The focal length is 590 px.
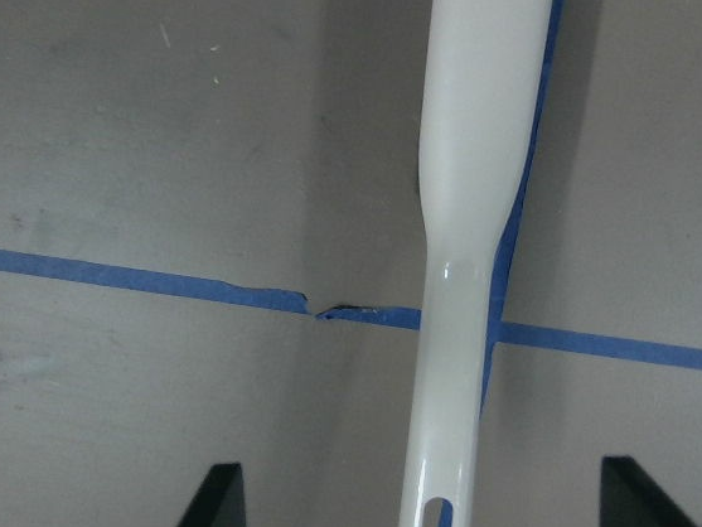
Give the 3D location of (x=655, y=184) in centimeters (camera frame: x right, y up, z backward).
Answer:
(13.2, 3.4, -24.8)

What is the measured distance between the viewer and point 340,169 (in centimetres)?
25.4

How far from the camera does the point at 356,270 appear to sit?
0.263 meters

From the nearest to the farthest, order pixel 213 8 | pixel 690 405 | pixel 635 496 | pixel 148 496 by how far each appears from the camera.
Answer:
pixel 635 496 < pixel 213 8 < pixel 690 405 < pixel 148 496

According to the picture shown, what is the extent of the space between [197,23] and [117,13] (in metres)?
0.033

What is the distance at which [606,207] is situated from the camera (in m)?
0.251

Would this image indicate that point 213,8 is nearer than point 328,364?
Yes

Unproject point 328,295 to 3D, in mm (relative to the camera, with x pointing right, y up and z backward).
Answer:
(-10, -15, -266)

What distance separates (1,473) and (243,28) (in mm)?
244

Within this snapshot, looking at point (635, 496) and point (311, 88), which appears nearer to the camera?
point (635, 496)

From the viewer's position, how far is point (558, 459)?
278 millimetres

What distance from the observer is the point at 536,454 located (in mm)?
278

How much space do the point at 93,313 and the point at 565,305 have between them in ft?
0.707

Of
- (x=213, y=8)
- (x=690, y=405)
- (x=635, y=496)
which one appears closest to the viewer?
(x=635, y=496)

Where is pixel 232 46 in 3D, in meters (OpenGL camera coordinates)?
(-0.049, 0.090, -0.245)

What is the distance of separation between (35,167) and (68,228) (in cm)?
3.0

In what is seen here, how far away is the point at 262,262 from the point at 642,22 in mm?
189

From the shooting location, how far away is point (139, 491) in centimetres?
29.3

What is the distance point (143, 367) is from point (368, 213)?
12.9 centimetres

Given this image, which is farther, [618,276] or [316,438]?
[316,438]

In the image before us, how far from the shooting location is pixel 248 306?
0.270m

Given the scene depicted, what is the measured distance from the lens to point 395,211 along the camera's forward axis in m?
0.256

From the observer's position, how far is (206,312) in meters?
0.271
